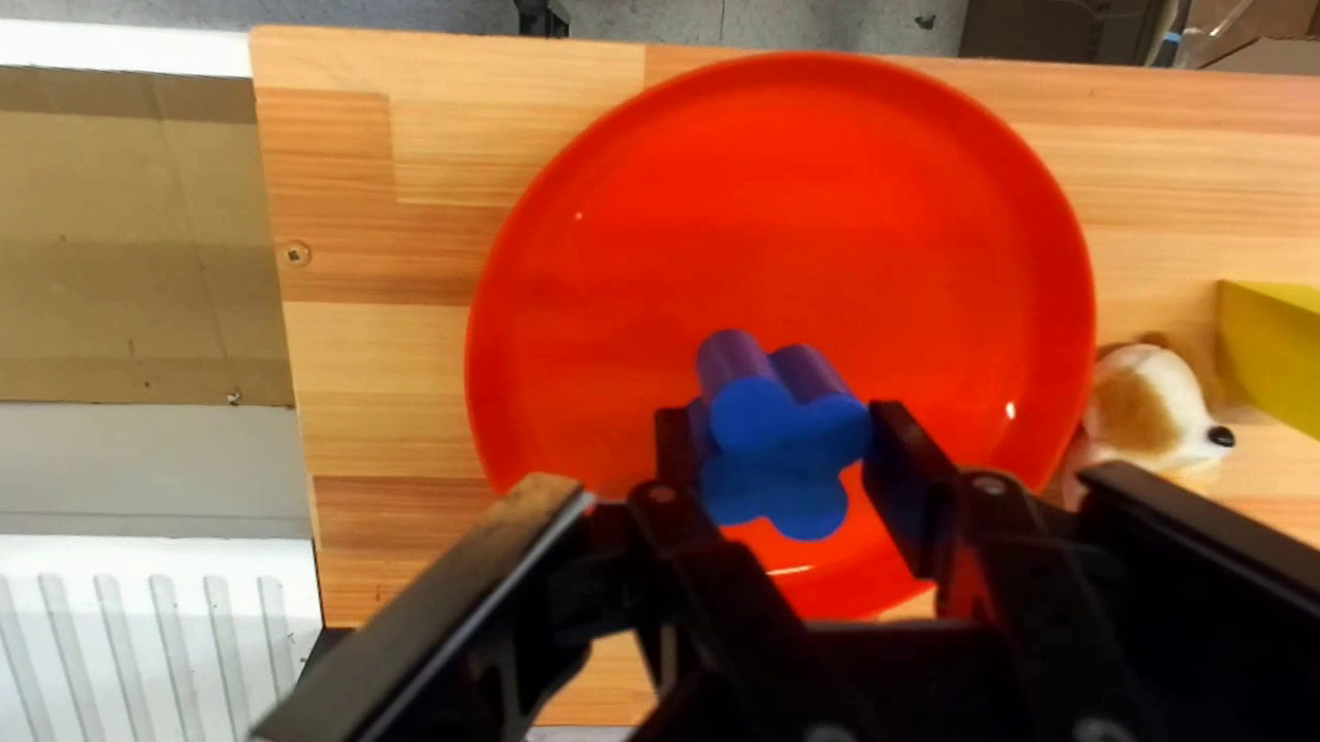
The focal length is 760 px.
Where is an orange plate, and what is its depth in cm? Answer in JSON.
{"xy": [799, 202], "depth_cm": 23.6}
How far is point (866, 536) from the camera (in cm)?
27.3
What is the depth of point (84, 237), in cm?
32.1
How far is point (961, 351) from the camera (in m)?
0.257
